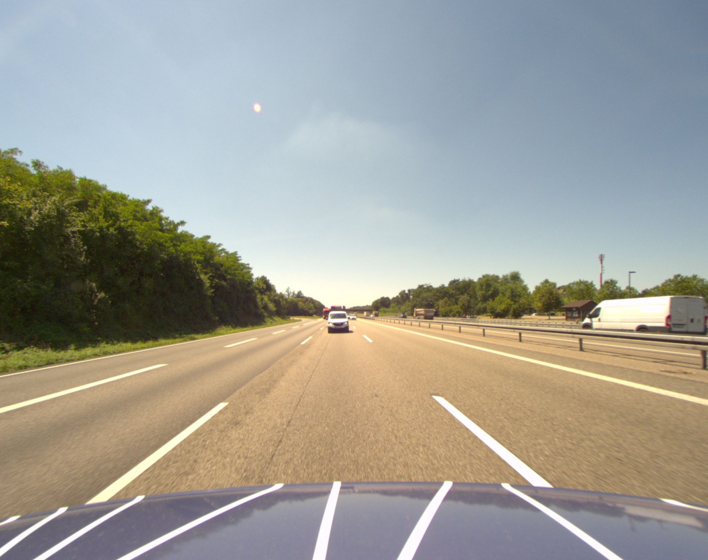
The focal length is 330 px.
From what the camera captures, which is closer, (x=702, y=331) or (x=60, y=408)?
(x=60, y=408)

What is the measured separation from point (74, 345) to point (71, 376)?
789 centimetres

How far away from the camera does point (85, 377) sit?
8.72m

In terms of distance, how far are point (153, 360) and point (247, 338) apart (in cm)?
1094

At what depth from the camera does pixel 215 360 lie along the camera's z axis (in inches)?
470

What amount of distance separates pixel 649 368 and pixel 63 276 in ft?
80.7

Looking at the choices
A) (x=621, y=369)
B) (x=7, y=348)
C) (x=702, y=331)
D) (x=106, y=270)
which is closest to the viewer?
(x=621, y=369)

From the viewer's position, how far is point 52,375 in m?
9.15

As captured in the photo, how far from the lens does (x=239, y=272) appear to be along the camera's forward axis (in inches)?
1756

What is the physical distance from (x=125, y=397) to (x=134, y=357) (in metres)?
8.30

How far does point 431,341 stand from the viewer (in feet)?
58.9

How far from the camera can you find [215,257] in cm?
4215

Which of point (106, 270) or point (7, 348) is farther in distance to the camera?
point (106, 270)

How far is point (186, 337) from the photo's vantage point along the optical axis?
21361 mm

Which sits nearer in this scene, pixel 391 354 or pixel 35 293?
pixel 391 354

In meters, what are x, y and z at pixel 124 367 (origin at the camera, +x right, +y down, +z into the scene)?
(-7.83, 2.97, 10.44)

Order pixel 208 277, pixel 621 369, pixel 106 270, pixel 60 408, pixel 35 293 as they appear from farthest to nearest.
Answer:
pixel 208 277, pixel 106 270, pixel 35 293, pixel 621 369, pixel 60 408

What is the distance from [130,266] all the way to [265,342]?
477 inches

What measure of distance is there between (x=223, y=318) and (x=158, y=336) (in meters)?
16.6

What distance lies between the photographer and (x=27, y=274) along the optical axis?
15.0m

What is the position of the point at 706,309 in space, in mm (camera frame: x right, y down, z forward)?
(16219, 1456, 16039)

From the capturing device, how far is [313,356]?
1277cm

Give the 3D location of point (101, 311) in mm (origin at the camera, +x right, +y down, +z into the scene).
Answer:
(-14436, 1832, 17744)
